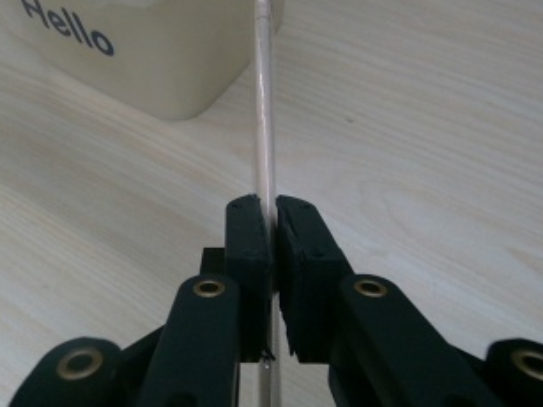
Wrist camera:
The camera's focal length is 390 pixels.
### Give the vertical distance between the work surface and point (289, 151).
0.0 in

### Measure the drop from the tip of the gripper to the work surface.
3.2 in

